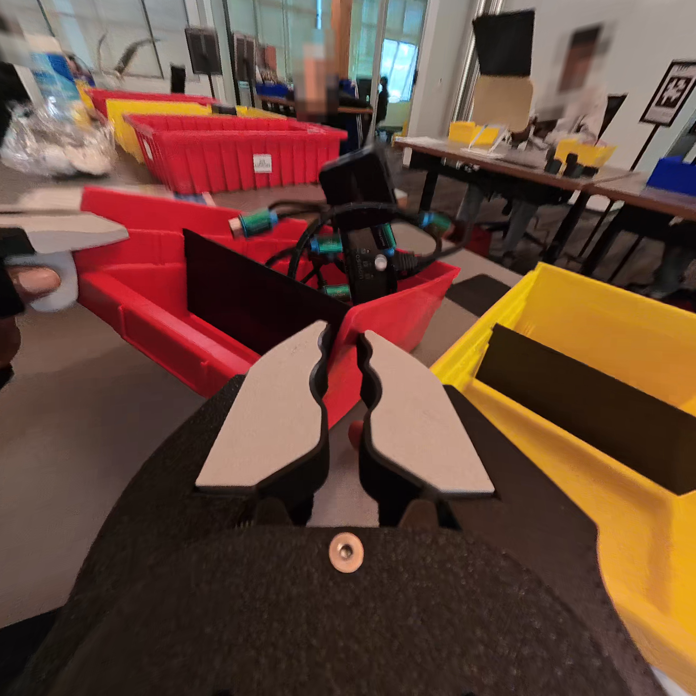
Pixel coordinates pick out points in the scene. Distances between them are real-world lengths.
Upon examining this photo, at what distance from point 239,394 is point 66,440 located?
272mm

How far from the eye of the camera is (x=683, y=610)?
18.9 cm

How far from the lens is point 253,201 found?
0.58 metres

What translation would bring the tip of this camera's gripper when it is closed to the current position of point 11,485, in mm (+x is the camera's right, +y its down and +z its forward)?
(-252, 111, 76)

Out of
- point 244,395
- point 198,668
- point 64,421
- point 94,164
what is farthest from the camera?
point 94,164

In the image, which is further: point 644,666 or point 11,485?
point 11,485

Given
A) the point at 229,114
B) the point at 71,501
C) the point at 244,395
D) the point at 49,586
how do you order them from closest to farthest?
the point at 244,395 → the point at 49,586 → the point at 71,501 → the point at 229,114

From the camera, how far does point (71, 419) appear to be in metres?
0.26

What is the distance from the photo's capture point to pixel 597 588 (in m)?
0.05

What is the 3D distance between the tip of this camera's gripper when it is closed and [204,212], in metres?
0.20

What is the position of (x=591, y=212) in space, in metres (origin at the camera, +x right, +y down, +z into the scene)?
(2.934, -1.634, 3.524)

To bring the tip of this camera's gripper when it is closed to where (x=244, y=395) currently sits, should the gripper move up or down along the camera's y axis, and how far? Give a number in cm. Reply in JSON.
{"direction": "down", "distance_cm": 2.2}

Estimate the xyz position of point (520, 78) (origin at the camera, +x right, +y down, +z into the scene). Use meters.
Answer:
(0.846, -1.322, 1.430)

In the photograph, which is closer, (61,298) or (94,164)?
(61,298)

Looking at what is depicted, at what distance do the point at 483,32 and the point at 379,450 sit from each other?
2.12m

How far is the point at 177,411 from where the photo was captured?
27.9 centimetres

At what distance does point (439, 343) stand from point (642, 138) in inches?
171.67

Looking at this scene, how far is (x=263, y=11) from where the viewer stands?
476.6 centimetres

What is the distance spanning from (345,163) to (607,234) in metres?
1.87

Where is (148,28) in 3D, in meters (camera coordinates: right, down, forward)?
(-3.213, -5.150, 4.701)

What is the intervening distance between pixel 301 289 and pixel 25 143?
2.656 ft

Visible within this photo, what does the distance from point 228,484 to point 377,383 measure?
5.1cm

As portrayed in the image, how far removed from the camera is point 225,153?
570 millimetres

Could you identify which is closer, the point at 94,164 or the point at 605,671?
the point at 605,671

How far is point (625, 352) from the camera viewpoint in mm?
332

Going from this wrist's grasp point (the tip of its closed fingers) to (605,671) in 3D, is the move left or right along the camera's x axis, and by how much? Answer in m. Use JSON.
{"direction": "right", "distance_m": 0.035}

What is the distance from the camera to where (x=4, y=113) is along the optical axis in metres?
1.81
